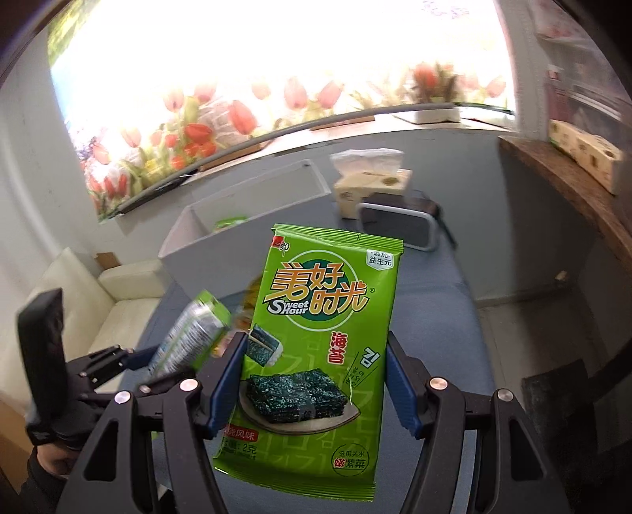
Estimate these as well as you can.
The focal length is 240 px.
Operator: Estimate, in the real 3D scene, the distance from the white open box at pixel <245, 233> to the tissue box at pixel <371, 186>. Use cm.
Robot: 22.1
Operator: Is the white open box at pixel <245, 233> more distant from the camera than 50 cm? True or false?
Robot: False
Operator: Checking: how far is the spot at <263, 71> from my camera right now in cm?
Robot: 40.7
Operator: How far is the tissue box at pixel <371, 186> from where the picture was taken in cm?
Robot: 38.3
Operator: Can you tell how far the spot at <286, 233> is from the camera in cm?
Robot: 13.1
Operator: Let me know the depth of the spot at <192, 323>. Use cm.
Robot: 18.4
